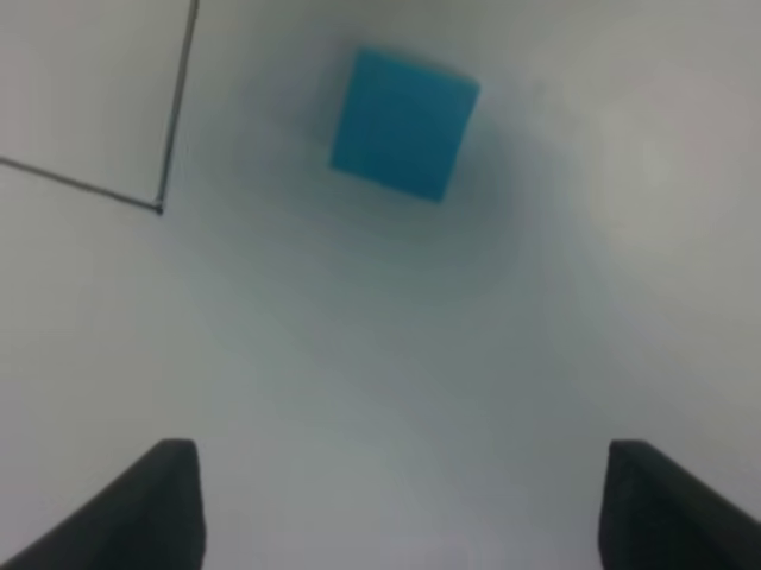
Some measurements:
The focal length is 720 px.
### The matte cyan-blue cube: how wide? No need to be exact. Reply in plain English.
The matte cyan-blue cube measures 4 cm across.

